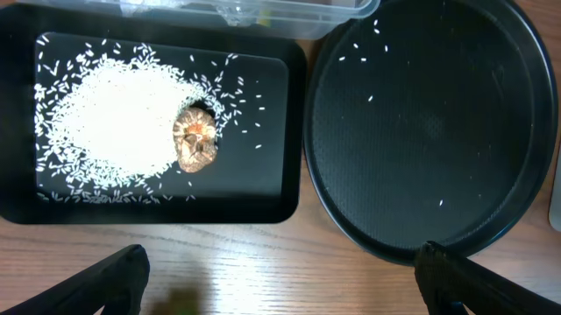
L/R of the shallow black rectangular tray located at <246, 187> w.r.t. gripper: Left.
the shallow black rectangular tray located at <246, 187> axial distance ahead of gripper: 20 cm.
